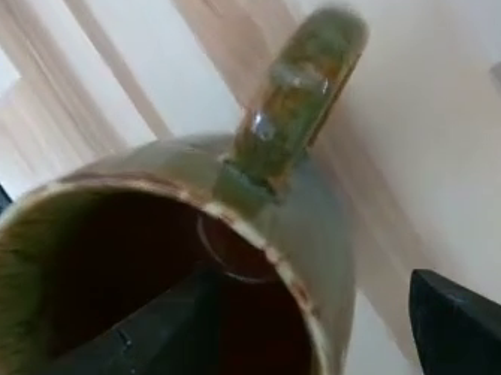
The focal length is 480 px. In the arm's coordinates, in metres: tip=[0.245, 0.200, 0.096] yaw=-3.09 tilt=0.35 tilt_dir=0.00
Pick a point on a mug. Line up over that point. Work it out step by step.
Mug: pixel (222, 200)
Where the gripper would land: (367, 205)
Offset right in the picture: about -0.012 m
Offset up in the picture: about 0.028 m
Picture right, in the arm's axes = (cos(yaw), sin(yaw)) = (cos(-3.09), sin(-3.09)) = (-0.999, -0.052)
Picture up, in the arm's axes = (-sin(yaw), cos(yaw)) = (0.052, -0.999)
Move = offset right * picture right + offset up * picture up = -0.012 * (-0.999, -0.052) + 0.028 * (0.052, -0.999) = (0.013, -0.027) m
New position = tip + move = (0.245, 0.200) + (0.013, -0.027) = (0.258, 0.173) m
Distance to move = sqrt(0.013^2 + (-0.027)^2) = 0.030 m
Already lined up (within 0.02 m)? 0.030 >= 0.02, so no
